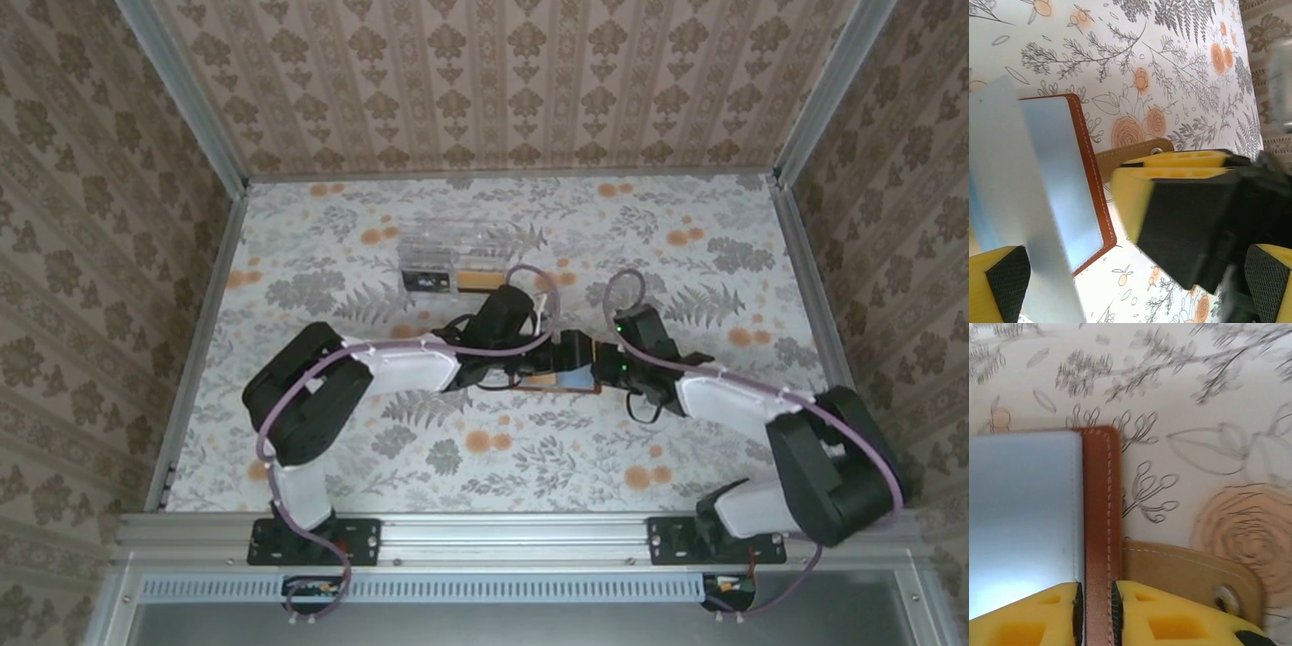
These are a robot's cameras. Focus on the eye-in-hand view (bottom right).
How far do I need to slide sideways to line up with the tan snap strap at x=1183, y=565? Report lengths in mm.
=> right 29 mm
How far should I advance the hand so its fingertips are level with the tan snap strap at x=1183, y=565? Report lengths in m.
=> approx. 0.015 m
